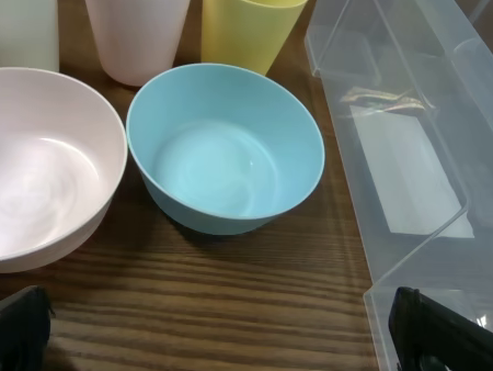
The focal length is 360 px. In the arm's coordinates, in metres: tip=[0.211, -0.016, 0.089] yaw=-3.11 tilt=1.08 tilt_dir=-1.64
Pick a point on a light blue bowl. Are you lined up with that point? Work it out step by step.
Light blue bowl: pixel (227, 145)
Going straight down, the gripper lands at: (178, 361)
Offset right in the picture ≈ 0.025 m
Offset up in the picture ≈ 0.145 m
Picture right, in the arm's axes = (cos(yaw), sin(yaw)) = (cos(-3.11), sin(-3.11)) = (-1.000, -0.032)
Picture up, in the arm's axes = (-sin(yaw), cos(yaw)) = (0.032, -1.000)
Move = offset right × picture right + offset up × picture up = 0.025 × (-1.000, -0.032) + 0.145 × (0.032, -1.000) = (-0.020, -0.146) m
New position = tip + move = (0.211, -0.016) + (-0.020, -0.146) = (0.191, -0.162) m
Distance to move = √((-0.020)² + (-0.146)²) = 0.147 m
Lined up (within 0.02 m)? 0.147 ≥ 0.02, so no
